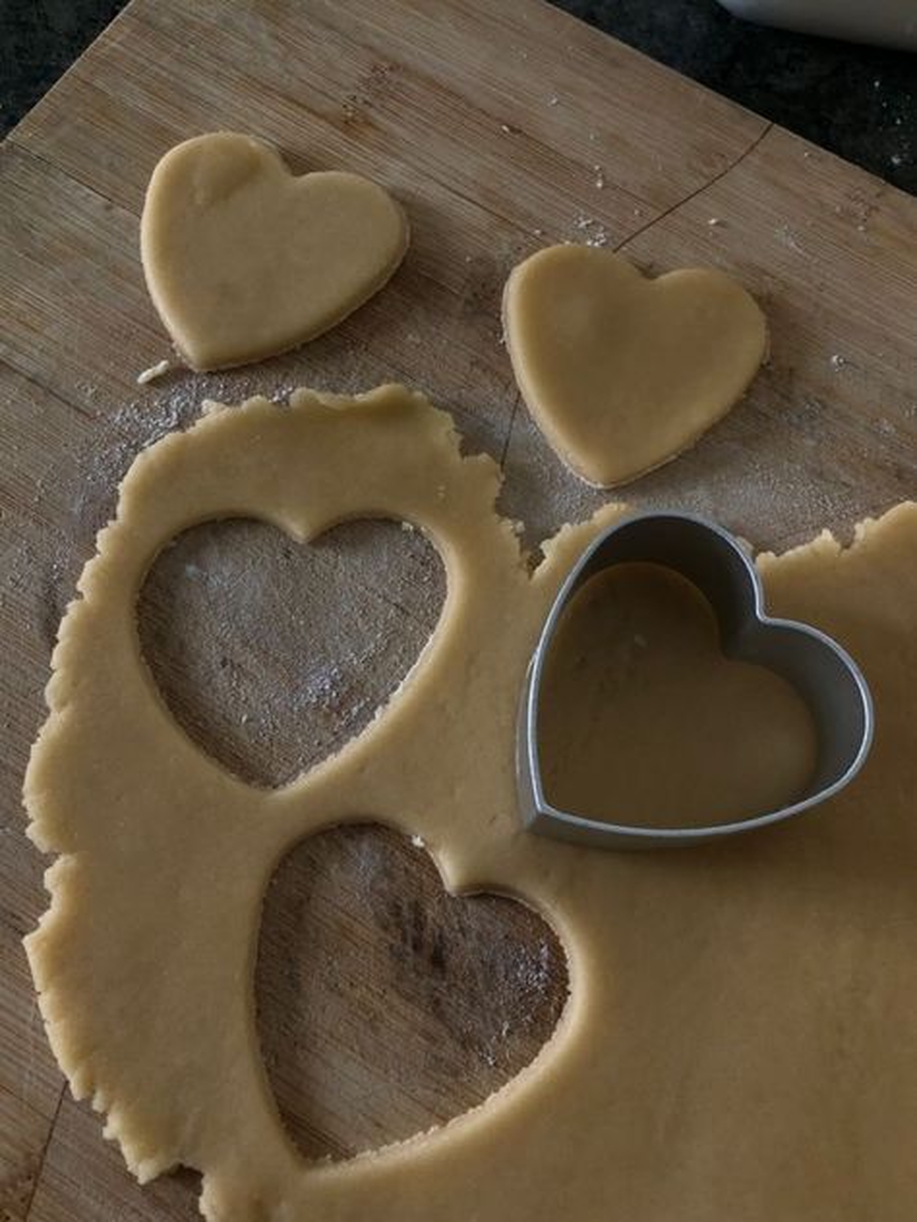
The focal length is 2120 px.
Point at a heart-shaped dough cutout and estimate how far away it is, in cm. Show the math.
Location: (395, 992)
Edge pixels: (387, 830), (399, 1139)
Span in the image = sqrt((399 - 387)^2 + (1139 - 830)^2) = 309 px
Actual span ≈ 6.2 cm
Depth = focal length * actual span / span in the image = 2120 * 6.2 / 309 = 42.5 cm
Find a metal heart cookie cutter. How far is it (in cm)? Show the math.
Location: (738, 640)
Edge pixels: (521, 710), (846, 652)
Span in the image = sqrt((846 - 521)^2 + (710 - 652)^2) = 330 px
Actual span ≈ 6.6 cm
Depth = focal length * actual span / span in the image = 2120 * 6.6 / 330 = 42.4 cm
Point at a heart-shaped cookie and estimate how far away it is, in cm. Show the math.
Location: (260, 248)
Edge pixels: (142, 252), (407, 244)
Span in the image = sqrt((407 - 142)^2 + (252 - 244)^2) = 265 px
Actual span ≈ 5.7 cm
Depth = focal length * actual span / span in the image = 2120 * 5.7 / 265 = 45.6 cm
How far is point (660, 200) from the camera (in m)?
0.467
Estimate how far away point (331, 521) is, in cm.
44.4
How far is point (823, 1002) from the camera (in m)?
0.417
